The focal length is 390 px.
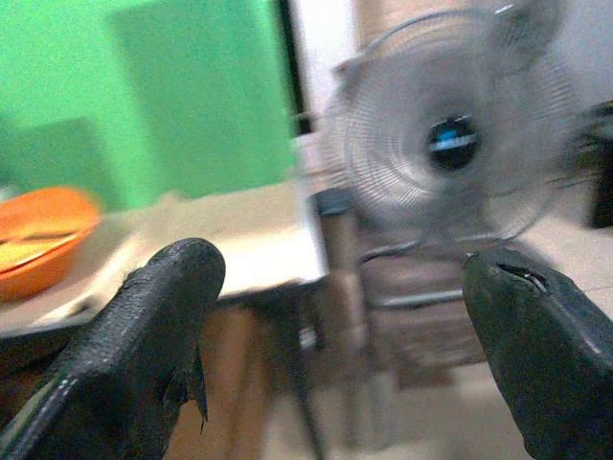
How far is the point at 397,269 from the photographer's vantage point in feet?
2.731

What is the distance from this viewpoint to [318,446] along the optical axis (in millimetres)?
610

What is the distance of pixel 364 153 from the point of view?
72.4cm

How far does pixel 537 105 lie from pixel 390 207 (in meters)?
0.312

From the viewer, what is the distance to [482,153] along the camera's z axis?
699 millimetres

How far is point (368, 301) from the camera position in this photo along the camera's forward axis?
2.522 ft

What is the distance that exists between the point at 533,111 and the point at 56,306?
2.576ft

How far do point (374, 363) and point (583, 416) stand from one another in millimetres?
782

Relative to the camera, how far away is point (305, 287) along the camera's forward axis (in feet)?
1.394

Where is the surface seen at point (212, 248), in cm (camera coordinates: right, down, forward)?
(-2.5, 0.5, 10.0)

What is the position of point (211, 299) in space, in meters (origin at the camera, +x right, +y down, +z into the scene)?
(-0.024, 0.017, 0.097)

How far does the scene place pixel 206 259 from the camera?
0.093m

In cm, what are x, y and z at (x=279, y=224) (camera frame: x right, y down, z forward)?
(-4.3, -0.7, 54.5)

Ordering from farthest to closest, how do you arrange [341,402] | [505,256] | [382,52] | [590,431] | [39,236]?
[341,402], [382,52], [39,236], [505,256], [590,431]

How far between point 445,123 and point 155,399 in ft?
2.319

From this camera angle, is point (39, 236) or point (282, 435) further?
point (282, 435)

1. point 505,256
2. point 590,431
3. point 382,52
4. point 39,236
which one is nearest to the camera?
point 590,431

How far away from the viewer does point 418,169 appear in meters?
0.716

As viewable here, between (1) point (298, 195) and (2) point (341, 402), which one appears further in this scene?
(2) point (341, 402)

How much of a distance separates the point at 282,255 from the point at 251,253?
0.042m

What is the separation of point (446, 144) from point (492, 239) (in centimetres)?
28.0

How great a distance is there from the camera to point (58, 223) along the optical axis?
505mm

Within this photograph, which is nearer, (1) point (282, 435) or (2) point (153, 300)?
(2) point (153, 300)
